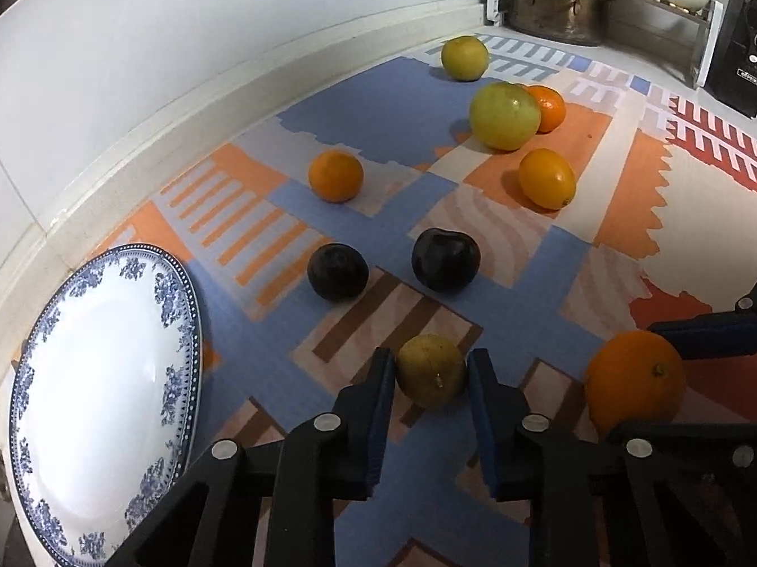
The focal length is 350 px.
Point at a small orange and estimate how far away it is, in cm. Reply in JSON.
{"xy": [550, 108], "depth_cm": 22.7}
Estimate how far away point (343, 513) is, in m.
0.10
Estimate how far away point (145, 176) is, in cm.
21.7
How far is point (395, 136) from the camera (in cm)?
24.8
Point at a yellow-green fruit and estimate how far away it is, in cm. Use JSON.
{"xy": [432, 369], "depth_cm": 11.2}
